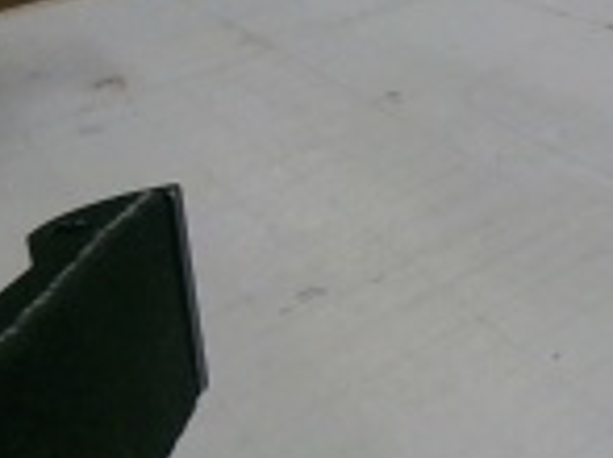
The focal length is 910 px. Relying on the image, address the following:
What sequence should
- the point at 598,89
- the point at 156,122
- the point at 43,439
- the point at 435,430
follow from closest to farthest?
the point at 43,439, the point at 435,430, the point at 598,89, the point at 156,122

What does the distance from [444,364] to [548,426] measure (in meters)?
0.038

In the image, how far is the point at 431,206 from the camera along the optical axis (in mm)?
317

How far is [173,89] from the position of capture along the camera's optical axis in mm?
466

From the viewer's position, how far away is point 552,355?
0.776ft

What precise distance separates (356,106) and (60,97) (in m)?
0.161

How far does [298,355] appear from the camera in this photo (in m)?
0.262

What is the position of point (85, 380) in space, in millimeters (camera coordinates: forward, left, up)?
(77, 16, -12)

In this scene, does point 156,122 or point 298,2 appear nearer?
point 156,122

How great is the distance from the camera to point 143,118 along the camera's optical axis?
43.8 centimetres

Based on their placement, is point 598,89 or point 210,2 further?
point 210,2

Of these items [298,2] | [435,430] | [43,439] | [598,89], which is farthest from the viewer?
[298,2]

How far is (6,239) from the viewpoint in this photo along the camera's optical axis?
14.29 inches

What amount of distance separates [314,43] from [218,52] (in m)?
0.051

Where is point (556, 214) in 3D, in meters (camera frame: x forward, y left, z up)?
(0.294, -0.083, 0.005)

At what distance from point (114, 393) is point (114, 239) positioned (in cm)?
1.3

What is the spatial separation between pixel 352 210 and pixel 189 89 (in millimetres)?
164

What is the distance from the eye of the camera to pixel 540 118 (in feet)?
1.169

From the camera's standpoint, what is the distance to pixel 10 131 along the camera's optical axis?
459mm

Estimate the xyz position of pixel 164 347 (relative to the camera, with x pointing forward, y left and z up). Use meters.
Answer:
(0.090, 0.012, -0.011)

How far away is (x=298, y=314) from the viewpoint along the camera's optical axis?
281 millimetres

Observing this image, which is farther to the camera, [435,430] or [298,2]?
[298,2]

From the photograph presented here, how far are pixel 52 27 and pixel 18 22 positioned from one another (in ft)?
0.099
